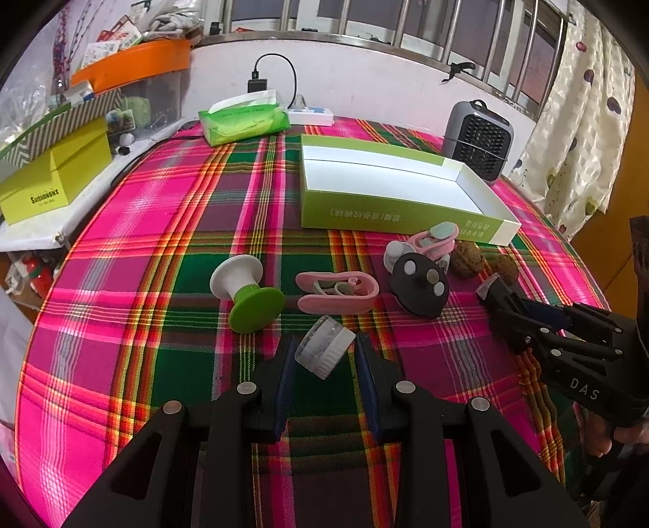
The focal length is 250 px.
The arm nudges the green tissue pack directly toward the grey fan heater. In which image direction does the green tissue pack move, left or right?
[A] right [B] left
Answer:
[A]
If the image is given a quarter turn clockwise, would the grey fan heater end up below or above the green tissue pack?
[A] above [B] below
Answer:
[B]
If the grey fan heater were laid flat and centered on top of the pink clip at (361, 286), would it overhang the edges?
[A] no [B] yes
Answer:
[B]
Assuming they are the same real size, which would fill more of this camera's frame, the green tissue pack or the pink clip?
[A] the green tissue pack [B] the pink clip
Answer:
[B]
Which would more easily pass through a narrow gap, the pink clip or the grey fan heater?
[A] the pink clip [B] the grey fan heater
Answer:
[A]
